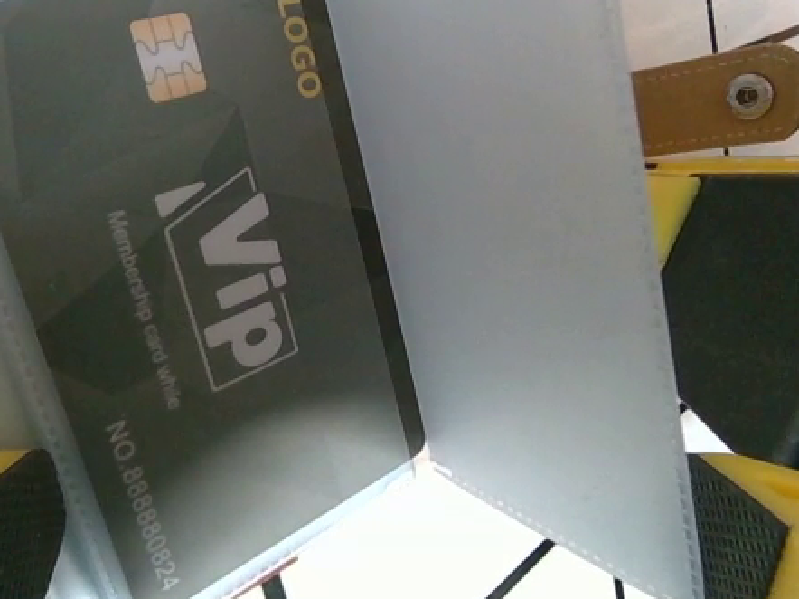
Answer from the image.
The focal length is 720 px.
Relative to the gripper, the black card near (187,277) is on the left.
